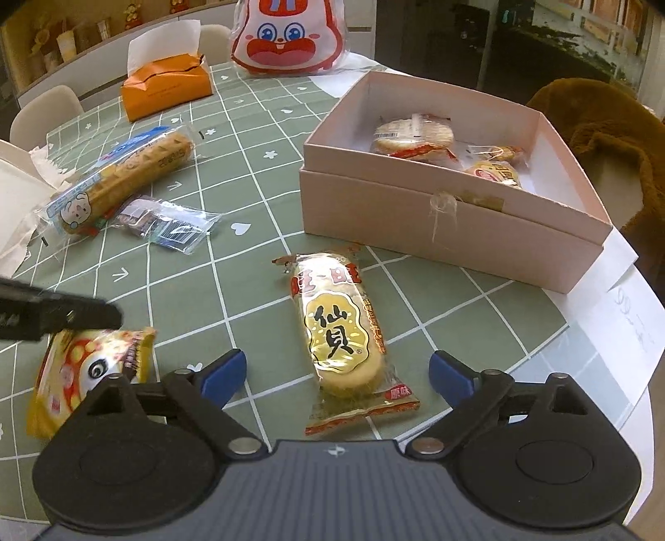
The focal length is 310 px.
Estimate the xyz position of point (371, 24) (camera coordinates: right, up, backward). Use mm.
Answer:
(159, 1165, -1043)

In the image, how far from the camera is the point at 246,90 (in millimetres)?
409

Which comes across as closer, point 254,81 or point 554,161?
point 554,161

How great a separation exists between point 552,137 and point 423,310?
0.718 feet

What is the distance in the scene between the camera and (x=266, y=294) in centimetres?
18.0

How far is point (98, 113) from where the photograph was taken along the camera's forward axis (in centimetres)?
40.6

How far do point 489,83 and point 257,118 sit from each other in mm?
2117

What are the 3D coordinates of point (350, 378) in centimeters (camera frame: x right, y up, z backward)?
(0.6, -4.2, -13.0)

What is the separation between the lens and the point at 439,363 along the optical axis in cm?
11.2

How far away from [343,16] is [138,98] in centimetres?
36.9

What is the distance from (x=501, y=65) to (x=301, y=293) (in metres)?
2.254

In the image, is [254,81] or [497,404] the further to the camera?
[254,81]

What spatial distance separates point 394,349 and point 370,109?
0.260 meters

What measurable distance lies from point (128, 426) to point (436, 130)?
0.300 metres

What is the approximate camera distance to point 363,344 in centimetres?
13.8

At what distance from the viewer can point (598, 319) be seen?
0.166 m

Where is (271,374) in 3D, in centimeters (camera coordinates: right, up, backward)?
(-3.3, -4.7, -15.2)

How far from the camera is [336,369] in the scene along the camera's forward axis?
0.132 m

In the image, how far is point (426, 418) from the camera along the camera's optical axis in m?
0.137

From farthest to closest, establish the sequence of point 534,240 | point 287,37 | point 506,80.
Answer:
point 506,80 → point 287,37 → point 534,240

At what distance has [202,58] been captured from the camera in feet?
1.280

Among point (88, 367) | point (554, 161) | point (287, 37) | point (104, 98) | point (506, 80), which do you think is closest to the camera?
point (88, 367)
